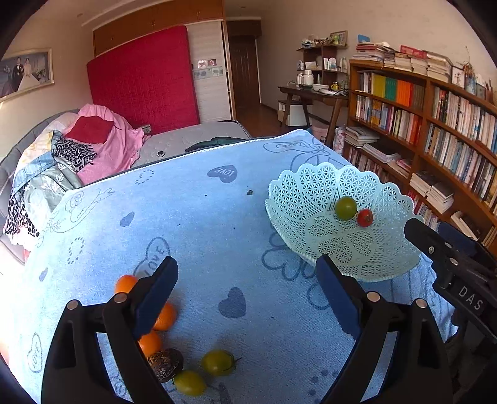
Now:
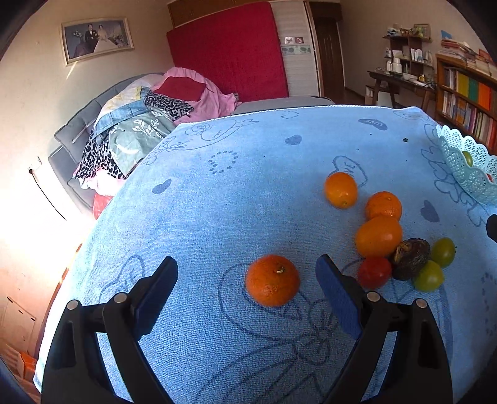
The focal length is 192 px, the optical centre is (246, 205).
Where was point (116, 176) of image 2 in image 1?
[35, 235]
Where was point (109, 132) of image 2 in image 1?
[25, 189]
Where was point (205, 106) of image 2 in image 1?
[110, 148]
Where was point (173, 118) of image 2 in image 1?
[77, 169]
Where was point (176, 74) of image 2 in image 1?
[87, 113]
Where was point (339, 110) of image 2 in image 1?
[196, 160]
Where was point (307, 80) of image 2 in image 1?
[219, 102]
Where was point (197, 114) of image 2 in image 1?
[100, 159]
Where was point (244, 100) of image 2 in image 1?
[154, 132]
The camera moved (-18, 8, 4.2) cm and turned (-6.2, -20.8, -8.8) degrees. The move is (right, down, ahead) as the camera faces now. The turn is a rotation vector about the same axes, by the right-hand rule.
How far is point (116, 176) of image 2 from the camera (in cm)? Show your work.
Same point in image 1: (35, 235)
Lens distortion: too large to triangulate
Depth ≈ 83.3 cm
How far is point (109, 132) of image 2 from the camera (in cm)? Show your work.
Same point in image 1: (25, 189)
Lens distortion: too large to triangulate
Depth ≈ 82.7 cm
